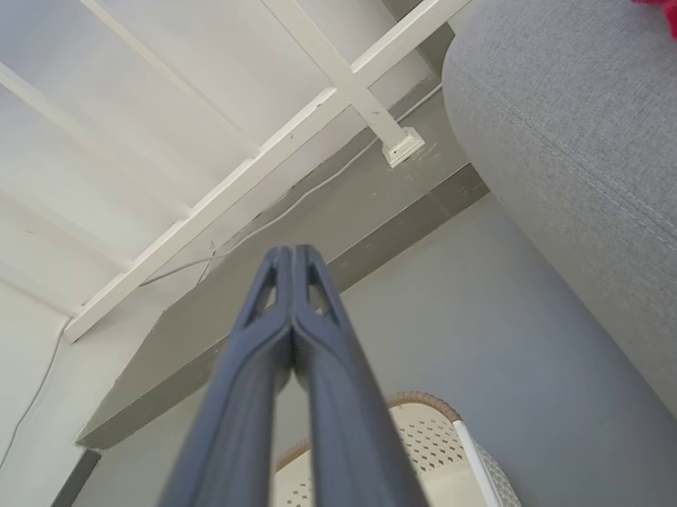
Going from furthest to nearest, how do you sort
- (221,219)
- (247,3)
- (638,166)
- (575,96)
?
(221,219)
(247,3)
(575,96)
(638,166)

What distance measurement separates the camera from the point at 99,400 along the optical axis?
1023mm

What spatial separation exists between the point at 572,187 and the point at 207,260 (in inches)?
37.82

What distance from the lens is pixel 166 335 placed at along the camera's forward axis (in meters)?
1.018

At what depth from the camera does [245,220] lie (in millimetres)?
1099

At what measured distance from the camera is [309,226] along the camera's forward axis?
88.0 centimetres

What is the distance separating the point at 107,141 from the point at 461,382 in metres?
0.858

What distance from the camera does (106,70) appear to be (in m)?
0.842

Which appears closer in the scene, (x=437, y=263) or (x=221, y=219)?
(x=437, y=263)

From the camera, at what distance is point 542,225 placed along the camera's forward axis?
1.113 feet

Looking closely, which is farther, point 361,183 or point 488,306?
point 361,183

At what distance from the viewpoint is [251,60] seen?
88.7 centimetres

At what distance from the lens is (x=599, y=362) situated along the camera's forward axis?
1.675 feet

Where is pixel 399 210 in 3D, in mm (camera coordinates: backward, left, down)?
(-732, -97, -69)

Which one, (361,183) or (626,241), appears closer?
(626,241)

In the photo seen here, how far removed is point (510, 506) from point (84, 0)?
78.2 cm

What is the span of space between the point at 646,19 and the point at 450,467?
456mm

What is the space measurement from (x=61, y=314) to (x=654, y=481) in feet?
3.394

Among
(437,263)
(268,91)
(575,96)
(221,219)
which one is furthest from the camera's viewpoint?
(221,219)

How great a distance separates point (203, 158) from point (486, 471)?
33.65 inches

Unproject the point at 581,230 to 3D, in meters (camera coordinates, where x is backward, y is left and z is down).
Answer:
(-0.280, -0.141, -0.014)

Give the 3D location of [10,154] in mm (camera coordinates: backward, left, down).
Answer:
(-856, 700, -211)

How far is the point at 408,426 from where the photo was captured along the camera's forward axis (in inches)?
19.11
